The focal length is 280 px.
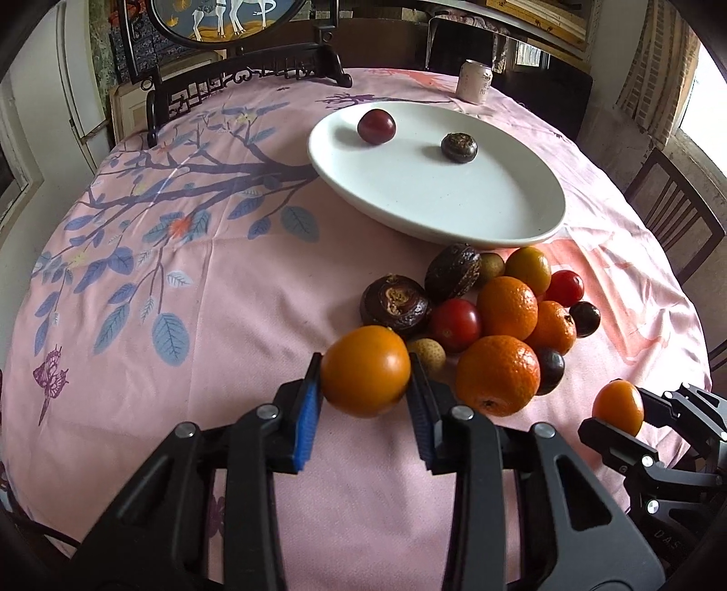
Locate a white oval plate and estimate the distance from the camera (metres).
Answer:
(500,213), 0.225 metres

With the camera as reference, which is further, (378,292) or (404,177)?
(404,177)

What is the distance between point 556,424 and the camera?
128 millimetres

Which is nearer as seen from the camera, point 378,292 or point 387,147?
point 378,292

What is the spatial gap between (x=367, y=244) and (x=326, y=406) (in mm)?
115

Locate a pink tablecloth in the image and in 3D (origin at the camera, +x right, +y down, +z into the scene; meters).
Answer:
(204,296), at (-0.107, 0.005, 0.166)

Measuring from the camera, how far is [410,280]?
16.3 centimetres

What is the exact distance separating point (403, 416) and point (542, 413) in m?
0.090

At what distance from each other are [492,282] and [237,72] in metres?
0.546

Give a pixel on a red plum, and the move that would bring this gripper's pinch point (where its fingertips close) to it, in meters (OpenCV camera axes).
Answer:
(376, 126), offset (0.014, -0.200, 0.120)

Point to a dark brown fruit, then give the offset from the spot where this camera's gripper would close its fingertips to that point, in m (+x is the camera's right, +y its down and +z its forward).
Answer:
[459,147], offset (0.100, -0.182, 0.122)

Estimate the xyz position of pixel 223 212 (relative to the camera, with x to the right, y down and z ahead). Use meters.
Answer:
(-0.121, -0.066, 0.214)

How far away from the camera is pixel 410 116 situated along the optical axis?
301 millimetres

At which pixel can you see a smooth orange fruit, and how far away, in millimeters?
[365,371], 96 millimeters

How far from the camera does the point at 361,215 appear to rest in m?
0.217

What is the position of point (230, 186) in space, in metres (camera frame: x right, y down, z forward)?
(-0.128, -0.098, 0.234)

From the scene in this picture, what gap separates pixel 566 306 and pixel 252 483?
21.2cm

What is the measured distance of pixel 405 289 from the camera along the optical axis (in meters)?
0.158

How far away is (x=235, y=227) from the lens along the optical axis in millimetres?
204

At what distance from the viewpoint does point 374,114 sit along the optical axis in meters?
0.248

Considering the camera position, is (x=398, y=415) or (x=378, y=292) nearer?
(x=398, y=415)

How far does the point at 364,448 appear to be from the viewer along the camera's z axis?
0.404ft
